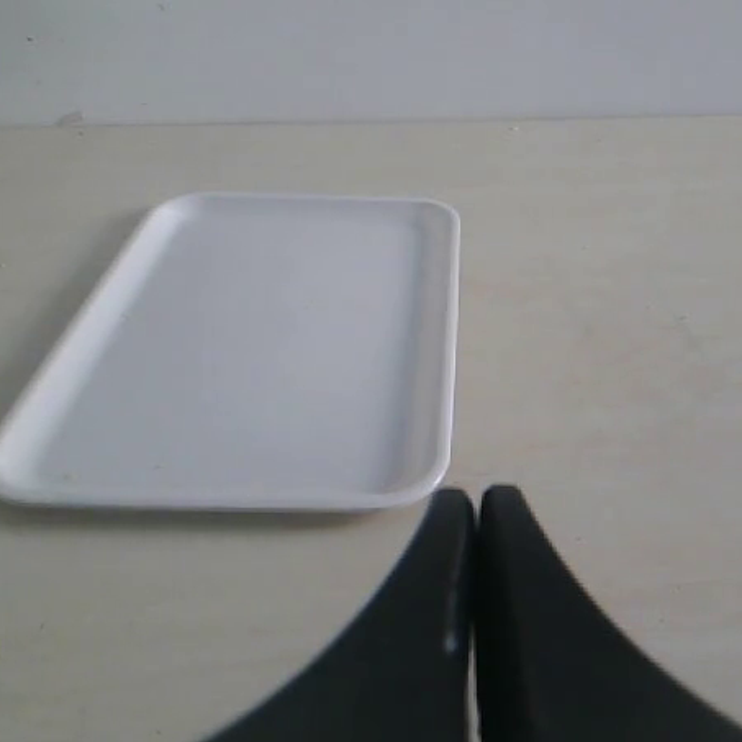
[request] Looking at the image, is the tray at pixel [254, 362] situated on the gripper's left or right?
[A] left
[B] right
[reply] [A] left
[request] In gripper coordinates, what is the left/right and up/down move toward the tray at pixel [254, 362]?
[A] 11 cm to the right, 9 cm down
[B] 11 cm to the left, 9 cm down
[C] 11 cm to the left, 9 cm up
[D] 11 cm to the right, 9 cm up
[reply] [B] 11 cm to the left, 9 cm down
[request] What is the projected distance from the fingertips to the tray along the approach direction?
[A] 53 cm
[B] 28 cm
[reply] [B] 28 cm
